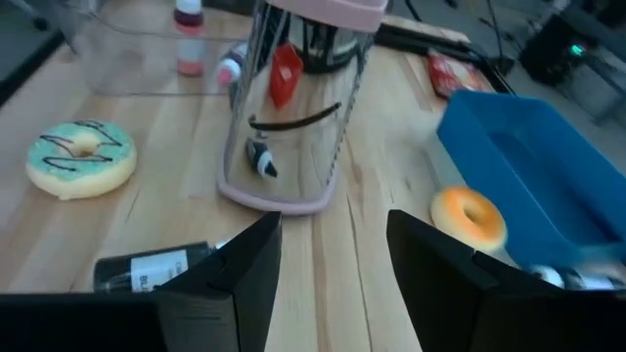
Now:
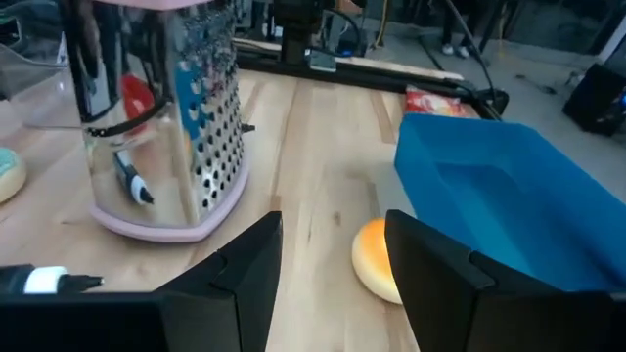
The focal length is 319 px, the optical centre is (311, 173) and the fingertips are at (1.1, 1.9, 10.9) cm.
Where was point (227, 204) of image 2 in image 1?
[333, 178]
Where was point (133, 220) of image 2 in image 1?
[258, 195]
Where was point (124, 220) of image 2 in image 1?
[251, 195]
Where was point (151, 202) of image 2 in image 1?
[274, 176]
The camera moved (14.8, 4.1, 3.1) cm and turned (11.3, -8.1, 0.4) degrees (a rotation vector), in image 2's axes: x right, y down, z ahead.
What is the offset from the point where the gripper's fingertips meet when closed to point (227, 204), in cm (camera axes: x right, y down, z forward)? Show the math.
Same point in image 1: (333, 178)
Lens distortion: small
Without the rotation = (333, 178) rotated by (-11.3, 8.1, -0.4) degrees = (381, 243)
Parallax in x = 381 - 227 = 154 px
Pixels from centre = 381 - 311 = 70 px
Depth = (focal length * move right - pixels from centre * move ahead) / parallax = (319 * 14.8 - 70 * 3.1) / 154 = (4721.2 - 217) / 154 = 4504.2 / 154 = 29.2 cm
Right of the camera = (x - centre x) * depth / focal length = (227 - 311) * 29.2 / 319 = -7.7 cm
Down from the camera = (y - centre y) * depth / focal length = (204 - 173) * 29.2 / 319 = 2.8 cm
From the fingertips = (right, down, depth) - fingertips = (-7.7, 2.8, 29.2) - (1.1, 1.9, 10.9) = (-8.8, 0.9, 18.3) cm
Between the fingers? no
